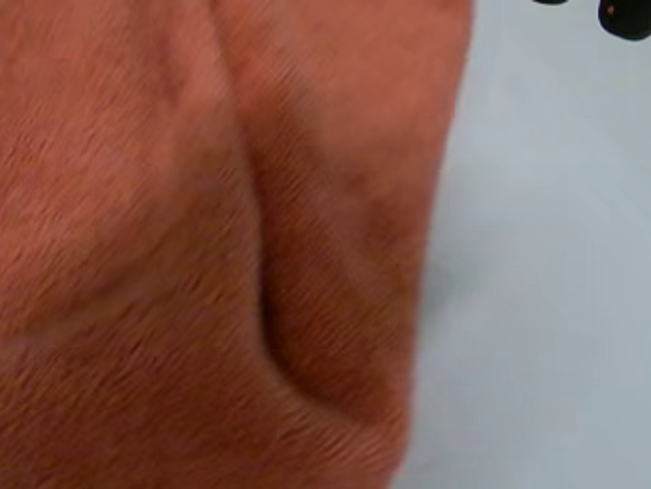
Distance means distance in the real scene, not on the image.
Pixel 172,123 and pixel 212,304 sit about 76 millimeters from each other.
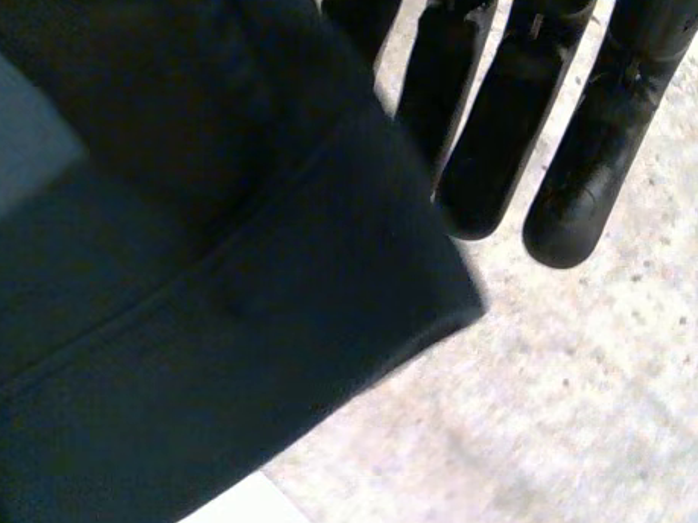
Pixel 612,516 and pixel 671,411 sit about 104 millimeters from each other.
